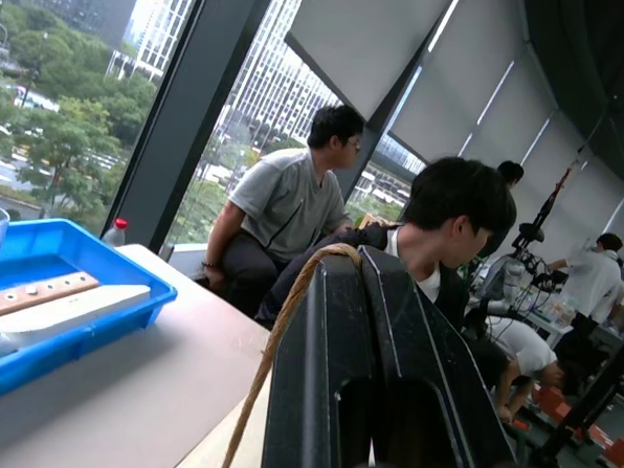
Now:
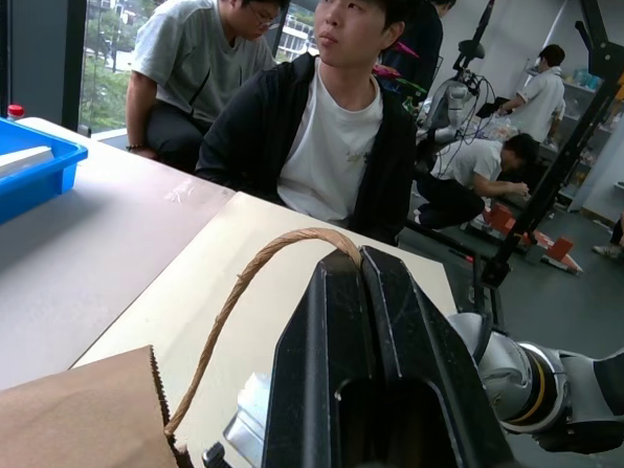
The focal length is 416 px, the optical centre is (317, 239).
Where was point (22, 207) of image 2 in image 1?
[112, 338]
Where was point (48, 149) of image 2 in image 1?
[148, 289]
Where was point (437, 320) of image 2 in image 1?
on the gripper
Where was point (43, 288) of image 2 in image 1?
[110, 428]
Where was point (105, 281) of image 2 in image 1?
[163, 430]
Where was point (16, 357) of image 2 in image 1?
out of view
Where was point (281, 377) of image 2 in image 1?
on the gripper
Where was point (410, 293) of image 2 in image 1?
on the gripper
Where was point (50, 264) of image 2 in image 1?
[121, 402]
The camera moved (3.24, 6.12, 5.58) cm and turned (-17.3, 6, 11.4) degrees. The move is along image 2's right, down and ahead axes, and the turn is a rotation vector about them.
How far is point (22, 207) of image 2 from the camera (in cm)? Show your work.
In image 1: (112, 338)
Lens distortion: small
With the camera's turn undone = (112, 338) rotated by (17.3, -6, -11.4) degrees = (77, 256)
Shift in x = 77 - 22 = 55 px
Pixels from centre = 77 - 317 = -240 px
Depth = (focal length * move right - pixels from centre * move ahead) / shift = (416 * 3.24 - (-240) * 5.58) / 55 = (1347.84 - (-1339.2)) / 55 = 2687.04 / 55 = 48.9 cm
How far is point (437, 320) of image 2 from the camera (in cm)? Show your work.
In image 1: it moves with the camera, so can't triangulate
Estimated depth ≈ 7.1 cm
